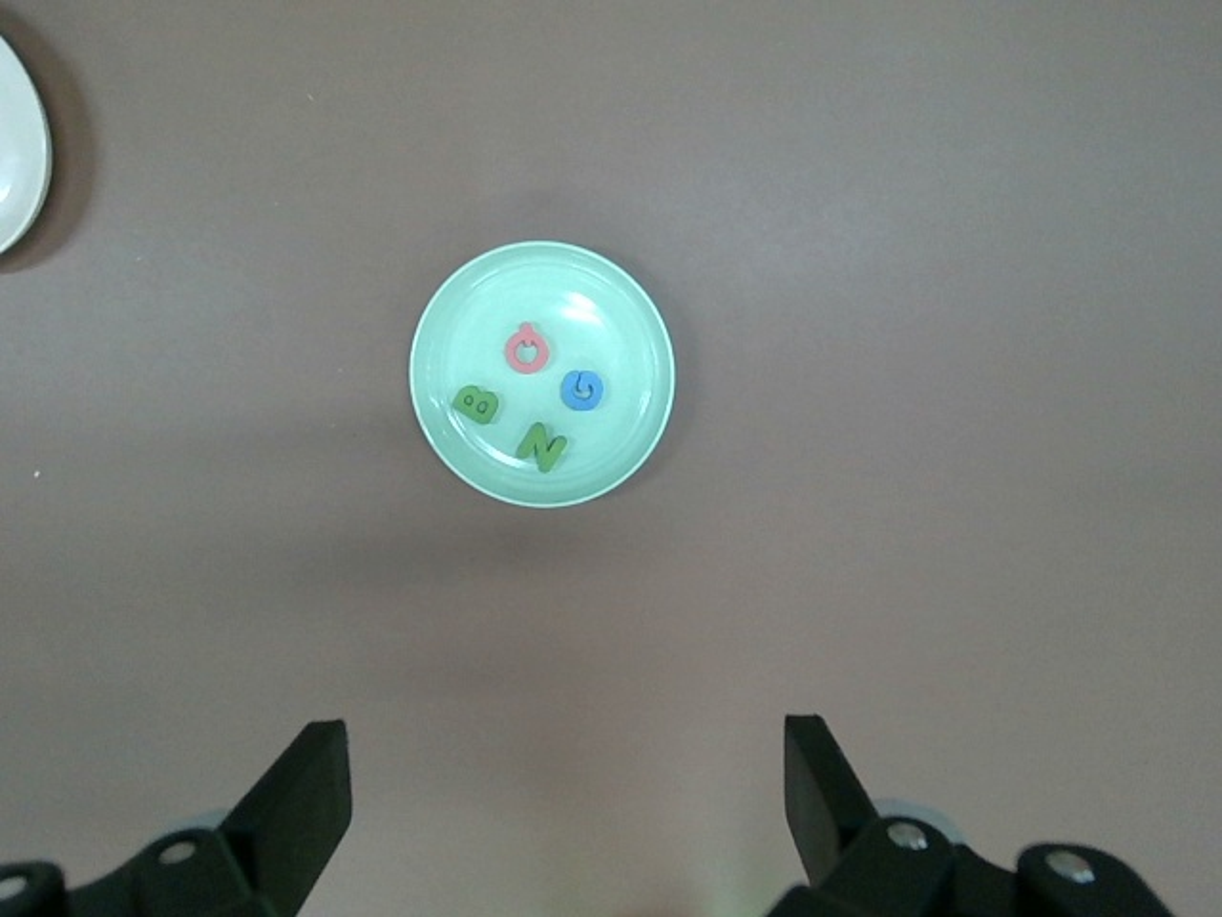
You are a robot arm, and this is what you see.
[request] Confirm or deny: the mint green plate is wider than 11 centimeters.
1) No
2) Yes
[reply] 2
